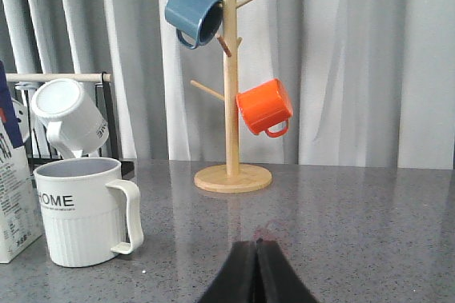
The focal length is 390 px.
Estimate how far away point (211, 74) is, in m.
0.780
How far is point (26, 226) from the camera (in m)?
0.447
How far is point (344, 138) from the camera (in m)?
0.742
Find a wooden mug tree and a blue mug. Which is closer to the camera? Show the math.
Wooden mug tree: at (230, 177), depth ≈ 65.5 cm
Blue mug: at (195, 12), depth ≈ 58.6 cm
Compare the depths: 58.6 < 65.5
Answer: blue mug
